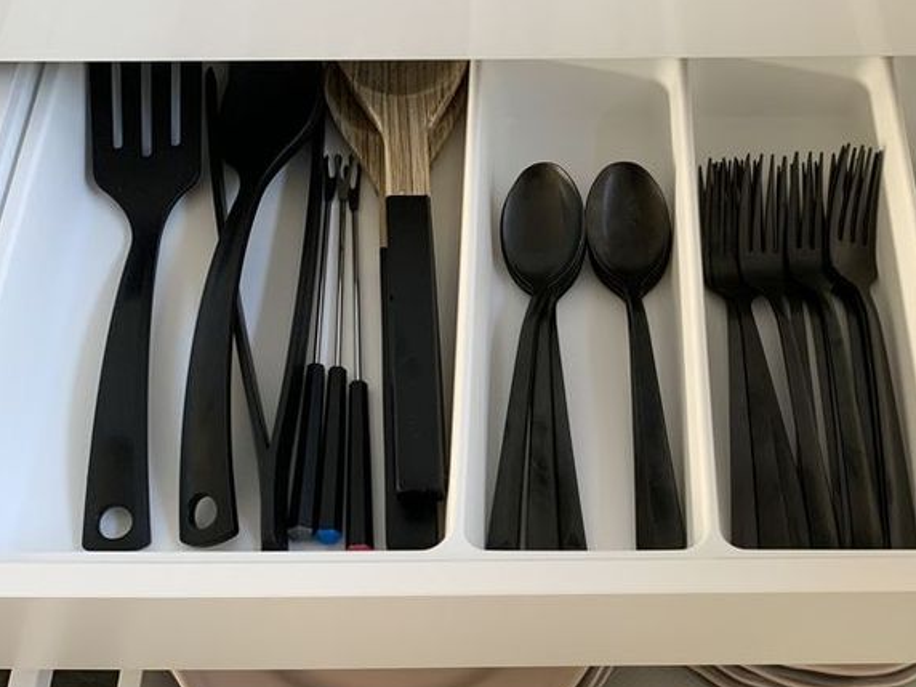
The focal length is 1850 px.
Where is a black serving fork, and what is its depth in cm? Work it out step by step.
Location: (130, 316)
Edge pixels: (111, 551), (154, 66)
Size in the image = sqrt((154 - 111)^2 + (551 - 66)^2) = 487 px
Physical size: about 26.0 cm
Distance = focal length * physical size / size in the image = 1850 * 26.0 / 487 = 98.8 cm
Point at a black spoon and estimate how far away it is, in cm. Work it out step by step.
Location: (208, 393)
Edge pixels: (189, 542), (276, 61)
Size in the image = sqrt((276 - 189)^2 + (542 - 61)^2) = 489 px
Physical size: about 26.0 cm
Distance = focal length * physical size / size in the image = 1850 * 26.0 / 489 = 98.4 cm
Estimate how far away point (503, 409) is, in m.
0.979
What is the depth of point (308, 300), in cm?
99.4
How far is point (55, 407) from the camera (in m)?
0.931
